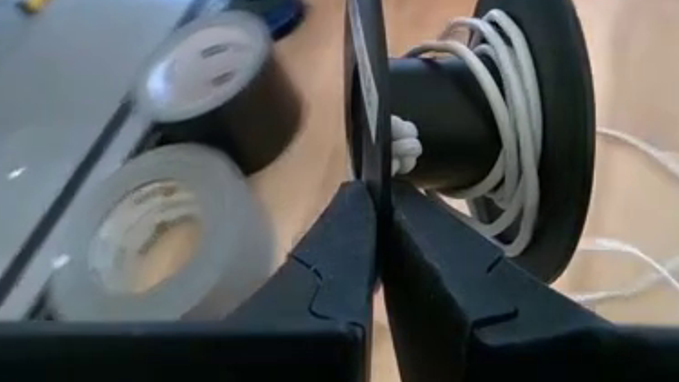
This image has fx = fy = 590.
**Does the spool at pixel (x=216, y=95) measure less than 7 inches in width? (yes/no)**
yes

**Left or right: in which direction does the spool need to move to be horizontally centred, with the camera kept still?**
right

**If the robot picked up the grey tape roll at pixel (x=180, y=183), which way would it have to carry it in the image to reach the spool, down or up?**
up

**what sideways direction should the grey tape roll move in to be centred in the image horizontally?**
right

